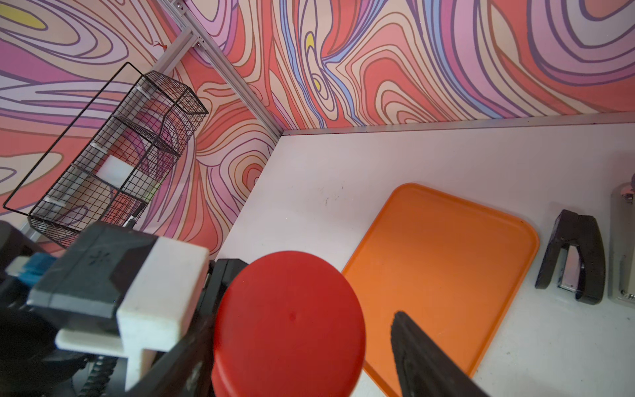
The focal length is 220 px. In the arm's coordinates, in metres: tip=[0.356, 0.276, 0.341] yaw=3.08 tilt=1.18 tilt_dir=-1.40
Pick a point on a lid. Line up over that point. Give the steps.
Lid: pixel (288, 326)
Where the gripper would land: (308, 324)
Error right in the picture ≈ -0.001 m
Error up in the picture ≈ -0.003 m
Picture right, in the arm's axes = (cos(yaw), sin(yaw)) = (cos(3.08), sin(3.08)) = (-0.998, 0.062)
Picture up, in the arm's axes = (-sin(yaw), cos(yaw)) = (-0.062, -0.998)
Move = error right × picture right + error up × picture up = -0.001 × (-0.998, 0.062) + (-0.003) × (-0.062, -0.998) = (0.001, 0.003) m
Goal = tip + move = (0.356, 0.276) + (0.001, 0.003) = (0.357, 0.279) m
Length of the move = √(0.001² + 0.003²) = 0.003 m
Lined up already (within 0.02 m)? 0.003 < 0.02, so yes
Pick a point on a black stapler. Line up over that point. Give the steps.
Black stapler: pixel (570, 255)
Where the gripper would land: (308, 324)
Error right in the picture ≈ 0.211 m
Error up in the picture ≈ 0.102 m
Picture right, in the arm's axes = (cos(yaw), sin(yaw)) = (cos(3.08), sin(3.08)) = (-0.998, 0.062)
Picture up, in the arm's axes = (-sin(yaw), cos(yaw)) = (-0.062, -0.998)
Move = error right × picture right + error up × picture up = 0.211 × (-0.998, 0.062) + 0.102 × (-0.062, -0.998) = (-0.217, -0.089) m
Goal = tip + move = (0.356, 0.276) + (-0.217, -0.089) = (0.139, 0.187) m
Length of the move = √((-0.217)² + (-0.089)²) = 0.235 m
Lined up already (within 0.02 m)? 0.235 ≥ 0.02, so no
